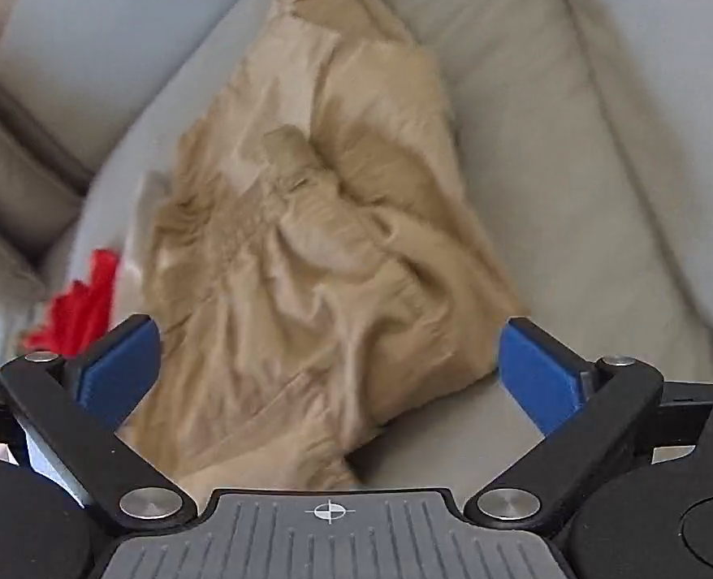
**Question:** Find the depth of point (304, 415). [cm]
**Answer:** Looks like 23.3 centimetres.

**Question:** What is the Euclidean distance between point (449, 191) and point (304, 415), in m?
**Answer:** Estimated: 0.103 metres.

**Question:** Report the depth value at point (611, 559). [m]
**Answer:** Approximately 0.053 metres.

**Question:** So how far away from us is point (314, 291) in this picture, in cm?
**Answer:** 24.5 centimetres or so.

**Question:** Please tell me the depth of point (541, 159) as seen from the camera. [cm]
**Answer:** 24.7 centimetres, roughly.

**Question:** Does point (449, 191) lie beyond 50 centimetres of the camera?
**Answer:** No

